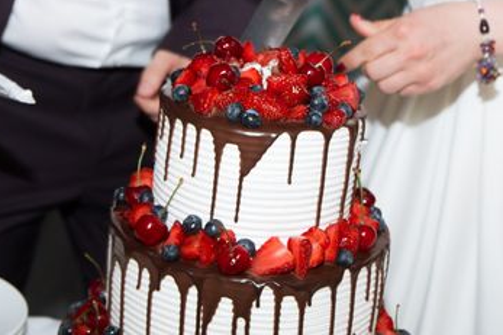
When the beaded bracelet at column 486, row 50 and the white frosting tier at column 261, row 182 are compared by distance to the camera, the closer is the white frosting tier.
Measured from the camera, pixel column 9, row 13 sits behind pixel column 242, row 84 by 0.332 meters.
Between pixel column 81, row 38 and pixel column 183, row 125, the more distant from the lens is pixel column 81, row 38.
